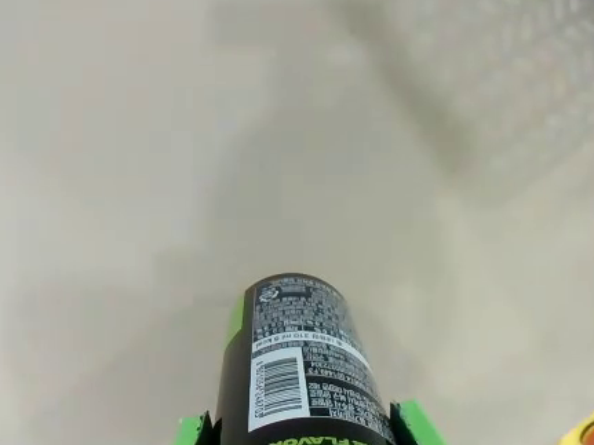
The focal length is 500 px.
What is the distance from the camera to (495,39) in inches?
9.24

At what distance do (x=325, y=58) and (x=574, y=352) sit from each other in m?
0.232

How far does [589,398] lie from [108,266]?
0.318 m

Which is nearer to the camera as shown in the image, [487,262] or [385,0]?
[385,0]

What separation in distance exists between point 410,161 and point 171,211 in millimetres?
120

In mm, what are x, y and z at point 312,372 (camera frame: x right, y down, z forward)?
(4, 39, 127)

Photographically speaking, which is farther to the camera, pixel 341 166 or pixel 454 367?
pixel 454 367

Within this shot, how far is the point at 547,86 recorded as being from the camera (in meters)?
0.242

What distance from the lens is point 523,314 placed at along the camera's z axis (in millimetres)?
269

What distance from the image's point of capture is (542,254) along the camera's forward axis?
0.858ft

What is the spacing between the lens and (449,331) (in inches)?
10.49

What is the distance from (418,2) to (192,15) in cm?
10.9

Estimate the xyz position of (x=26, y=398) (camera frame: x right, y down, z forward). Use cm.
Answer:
(-16.2, 10.1, 25.4)

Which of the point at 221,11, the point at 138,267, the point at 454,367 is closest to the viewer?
the point at 221,11

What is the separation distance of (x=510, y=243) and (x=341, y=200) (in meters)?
0.099

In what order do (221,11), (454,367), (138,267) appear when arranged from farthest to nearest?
(454,367)
(138,267)
(221,11)

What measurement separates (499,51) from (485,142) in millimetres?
49

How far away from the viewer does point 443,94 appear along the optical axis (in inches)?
9.40

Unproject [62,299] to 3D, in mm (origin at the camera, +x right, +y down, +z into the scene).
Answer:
(-125, 39, 244)

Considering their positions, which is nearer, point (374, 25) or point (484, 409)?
point (374, 25)

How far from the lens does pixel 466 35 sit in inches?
9.19

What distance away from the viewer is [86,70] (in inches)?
8.72

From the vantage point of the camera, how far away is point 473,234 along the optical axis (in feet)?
0.838
